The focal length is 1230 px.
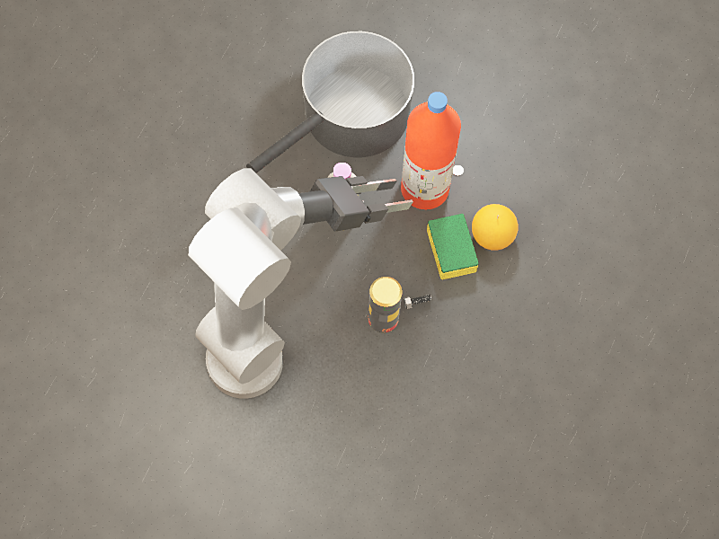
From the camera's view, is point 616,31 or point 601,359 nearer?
point 601,359

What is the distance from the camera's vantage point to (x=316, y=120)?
7.053 feet

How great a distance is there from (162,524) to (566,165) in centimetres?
95.9

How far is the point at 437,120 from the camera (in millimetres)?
1966

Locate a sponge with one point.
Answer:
[452,246]

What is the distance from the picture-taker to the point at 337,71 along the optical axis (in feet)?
7.60

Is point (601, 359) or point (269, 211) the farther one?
point (601, 359)

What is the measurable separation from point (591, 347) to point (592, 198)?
0.933 ft

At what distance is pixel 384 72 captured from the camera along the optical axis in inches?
91.05

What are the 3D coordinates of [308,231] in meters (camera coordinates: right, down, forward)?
(-0.091, -0.068, 2.194)

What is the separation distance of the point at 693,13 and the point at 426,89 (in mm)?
549

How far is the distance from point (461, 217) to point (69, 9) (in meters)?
0.87

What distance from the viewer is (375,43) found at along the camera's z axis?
7.358ft

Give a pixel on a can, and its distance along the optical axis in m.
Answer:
(385, 304), 2.000 m

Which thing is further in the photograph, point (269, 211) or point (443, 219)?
point (443, 219)

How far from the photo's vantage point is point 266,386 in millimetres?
2053

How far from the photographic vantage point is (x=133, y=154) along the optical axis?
2.25m

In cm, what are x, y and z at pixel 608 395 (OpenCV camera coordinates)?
(42.3, 21.4, 208.5)

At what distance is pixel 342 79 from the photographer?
2.31 meters
